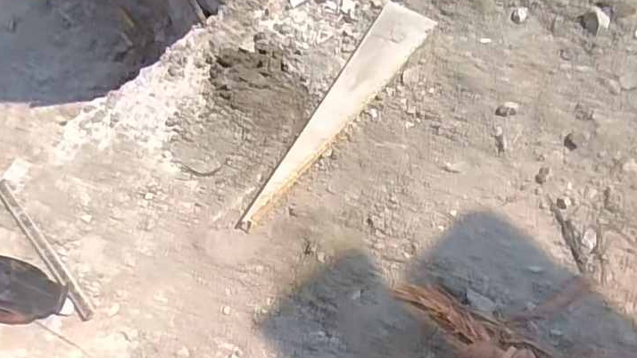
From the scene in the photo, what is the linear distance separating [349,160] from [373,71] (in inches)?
4.29

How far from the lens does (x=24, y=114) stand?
84.9cm

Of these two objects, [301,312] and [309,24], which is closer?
[301,312]

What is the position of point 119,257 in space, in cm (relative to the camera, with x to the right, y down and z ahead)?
(-19.1, 7.6, 52.0)

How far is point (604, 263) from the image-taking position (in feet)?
1.62

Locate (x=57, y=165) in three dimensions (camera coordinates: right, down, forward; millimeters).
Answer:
(-278, -14, 575)

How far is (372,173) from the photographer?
0.55m

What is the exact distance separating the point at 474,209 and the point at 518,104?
0.14 meters

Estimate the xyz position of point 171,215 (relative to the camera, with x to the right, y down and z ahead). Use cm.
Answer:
(-14.7, 3.7, 53.9)

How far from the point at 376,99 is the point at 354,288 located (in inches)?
8.36

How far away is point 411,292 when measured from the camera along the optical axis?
48.4cm

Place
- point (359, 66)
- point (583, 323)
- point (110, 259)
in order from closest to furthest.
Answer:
point (583, 323), point (110, 259), point (359, 66)

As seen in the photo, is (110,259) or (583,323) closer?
(583,323)

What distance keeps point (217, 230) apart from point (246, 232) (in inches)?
1.15

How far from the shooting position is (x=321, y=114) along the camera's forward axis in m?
0.56

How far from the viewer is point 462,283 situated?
0.49 m

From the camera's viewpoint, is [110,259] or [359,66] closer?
[110,259]

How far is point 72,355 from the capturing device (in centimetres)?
48.4

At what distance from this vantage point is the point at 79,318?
19.50 inches

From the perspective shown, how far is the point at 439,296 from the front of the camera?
1.549 feet

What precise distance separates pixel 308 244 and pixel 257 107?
0.17 metres

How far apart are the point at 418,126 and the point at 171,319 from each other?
0.31m

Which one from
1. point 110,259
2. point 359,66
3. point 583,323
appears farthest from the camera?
point 359,66
